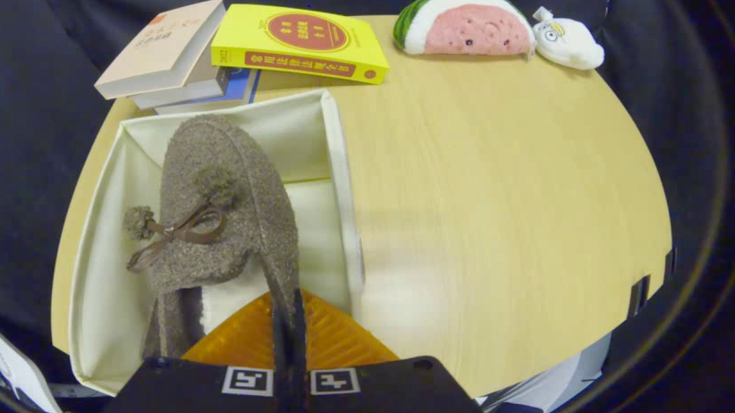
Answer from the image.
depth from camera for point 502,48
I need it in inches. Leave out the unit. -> 16.9
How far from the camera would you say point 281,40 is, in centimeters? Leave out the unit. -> 33.0
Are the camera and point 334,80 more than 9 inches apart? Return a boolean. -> True
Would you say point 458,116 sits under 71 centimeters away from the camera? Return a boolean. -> True
